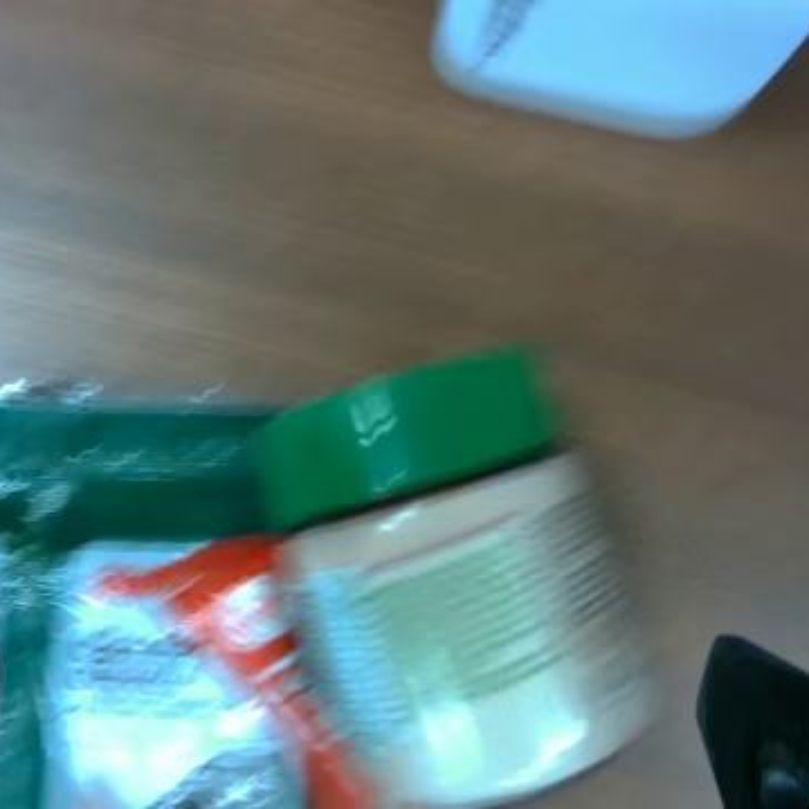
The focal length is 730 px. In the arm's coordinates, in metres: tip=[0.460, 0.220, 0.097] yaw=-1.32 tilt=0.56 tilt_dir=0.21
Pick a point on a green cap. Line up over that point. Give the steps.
Green cap: at (441, 423)
Spot straight below the gripper: (342, 611)
Offset right in the image ≈ 0.020 m
Offset up in the image ≈ 0.037 m
Image right, in the arm's axes = (cos(yaw), sin(yaw)) = (cos(-1.32), sin(-1.32)) = (0.248, -0.969)
Image up, in the arm's axes = (-sin(yaw), cos(yaw)) = (0.969, 0.248)
Move = offset right · image right + offset up · image up = 0.020 · (0.248, -0.969) + 0.037 · (0.969, 0.248) = (0.041, -0.010) m
New position = tip + move = (0.460, 0.220) + (0.041, -0.010) = (0.501, 0.210) m
Distance to move = √(0.041² + (-0.010)²) = 0.042 m
Lined up before the move (within 0.02 m)? 0.042 ≥ 0.02, so no
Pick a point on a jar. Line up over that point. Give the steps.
Jar: at (452, 569)
Spot straight below the gripper: (342, 611)
Offset right in the image ≈ 0.021 m
Offset up in the image ≈ 0.009 m
Image right, in the arm's axes = (cos(yaw), sin(yaw)) = (cos(-1.32), sin(-1.32)) = (0.248, -0.969)
Image up, in the arm's axes = (-sin(yaw), cos(yaw)) = (0.969, 0.248)
Move = offset right · image right + offset up · image up = 0.021 · (0.248, -0.969) + 0.009 · (0.969, 0.248) = (0.014, -0.018) m
New position = tip + move = (0.460, 0.220) + (0.014, -0.018) = (0.474, 0.202) m
Distance to move = √(0.014² + (-0.018)²) = 0.023 m
Lined up before the move (within 0.02 m)? 0.023 ≥ 0.02, so no
